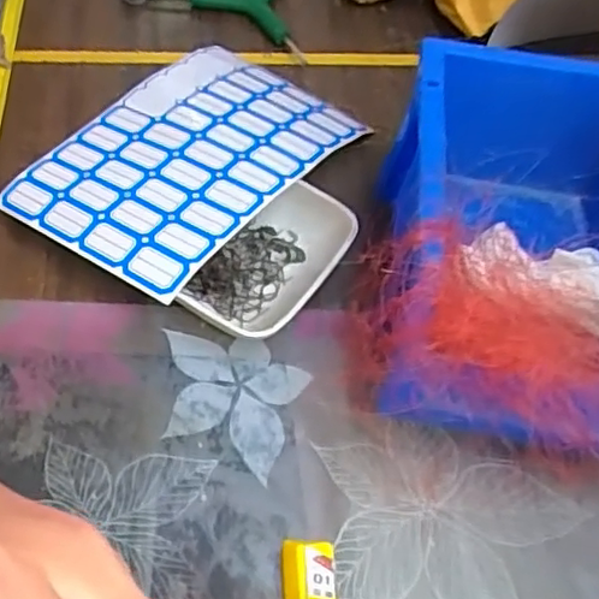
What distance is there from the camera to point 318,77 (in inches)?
18.62

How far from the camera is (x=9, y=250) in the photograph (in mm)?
342

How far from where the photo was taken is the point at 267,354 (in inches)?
13.16

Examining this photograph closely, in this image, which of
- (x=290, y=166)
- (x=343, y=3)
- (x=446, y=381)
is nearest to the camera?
(x=446, y=381)

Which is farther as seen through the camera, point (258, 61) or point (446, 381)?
point (258, 61)

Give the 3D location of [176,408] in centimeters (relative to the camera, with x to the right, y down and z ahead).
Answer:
(-5.6, 4.8, 31.0)

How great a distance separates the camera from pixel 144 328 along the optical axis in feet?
1.09

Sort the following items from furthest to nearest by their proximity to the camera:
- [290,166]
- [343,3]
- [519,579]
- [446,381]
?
[343,3], [290,166], [519,579], [446,381]

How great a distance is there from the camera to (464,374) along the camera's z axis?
27.5 cm

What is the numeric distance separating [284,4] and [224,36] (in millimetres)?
73

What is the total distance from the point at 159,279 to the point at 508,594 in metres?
0.19

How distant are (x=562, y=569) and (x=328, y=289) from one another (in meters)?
0.15

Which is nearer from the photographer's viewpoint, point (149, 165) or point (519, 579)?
point (519, 579)

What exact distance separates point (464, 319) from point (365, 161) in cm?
18.4

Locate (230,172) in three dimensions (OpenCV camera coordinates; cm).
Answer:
(-3.7, -6.5, 36.1)

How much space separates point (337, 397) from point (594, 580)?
0.12 metres

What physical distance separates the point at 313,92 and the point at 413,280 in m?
0.22

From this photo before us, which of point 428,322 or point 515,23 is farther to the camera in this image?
point 515,23

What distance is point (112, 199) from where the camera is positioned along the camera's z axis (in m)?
0.34

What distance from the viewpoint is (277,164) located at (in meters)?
0.38

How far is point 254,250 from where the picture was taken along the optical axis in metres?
0.37

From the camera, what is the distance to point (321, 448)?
1.037 ft

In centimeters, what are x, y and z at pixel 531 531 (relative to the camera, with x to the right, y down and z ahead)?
(9.0, 9.4, 31.7)
